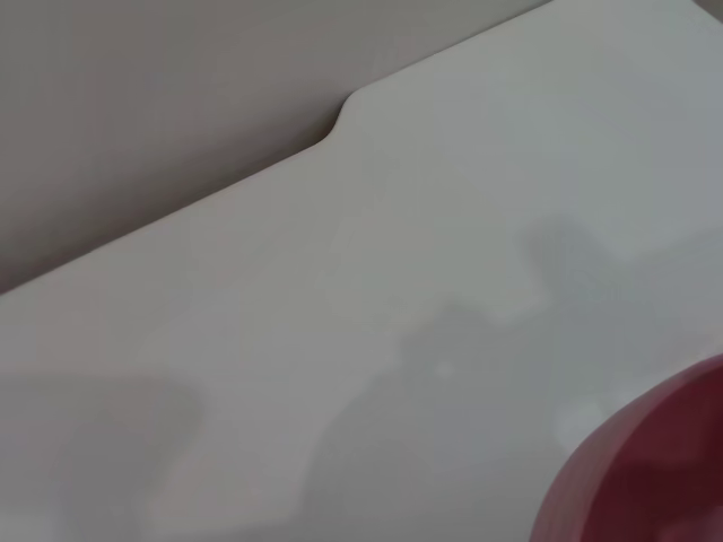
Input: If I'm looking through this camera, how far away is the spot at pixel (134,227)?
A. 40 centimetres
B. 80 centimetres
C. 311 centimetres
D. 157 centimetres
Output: A
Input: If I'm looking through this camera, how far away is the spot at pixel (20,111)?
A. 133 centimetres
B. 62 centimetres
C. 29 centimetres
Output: C
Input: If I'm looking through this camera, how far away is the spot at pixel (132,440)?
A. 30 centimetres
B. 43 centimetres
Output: A
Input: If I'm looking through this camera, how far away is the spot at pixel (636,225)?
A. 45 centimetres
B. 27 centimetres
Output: A
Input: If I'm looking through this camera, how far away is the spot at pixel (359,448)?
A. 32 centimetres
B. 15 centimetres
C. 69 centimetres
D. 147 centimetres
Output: A
